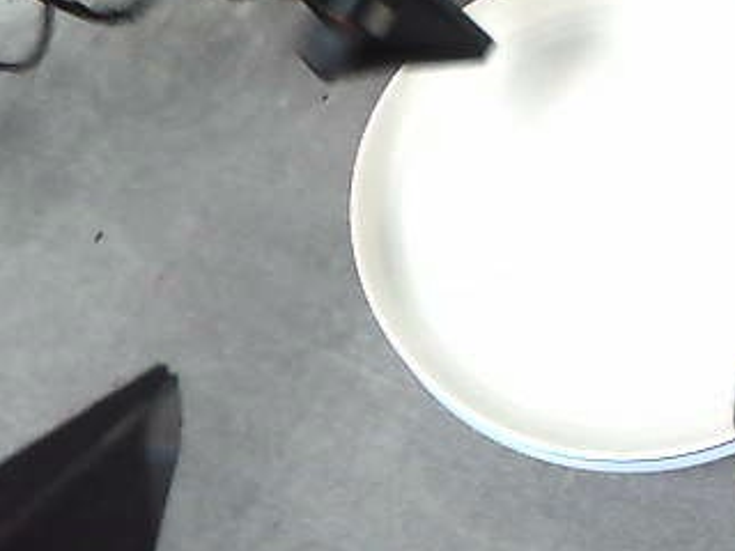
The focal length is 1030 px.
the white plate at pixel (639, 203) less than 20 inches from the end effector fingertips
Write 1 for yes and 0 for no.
1
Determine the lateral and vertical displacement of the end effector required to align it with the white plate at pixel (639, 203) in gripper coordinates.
right: 2.8 inches, down: 3.8 inches
